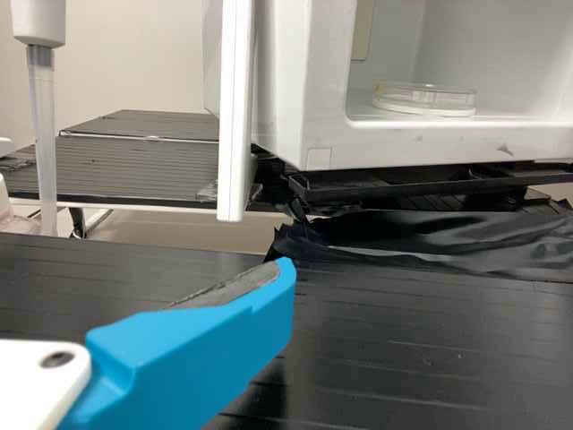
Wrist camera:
Q: Tell me the distance from the viewpoint to the spot at x=400, y=43. A rough figure will do.
A: 556mm
Q: Please estimate how far the spot at x=400, y=43 lies from the spot at x=392, y=24. A rough figure will do.
A: 27mm
Q: Is the spot at x=392, y=24 less than 350mm out from the lens?
A: No
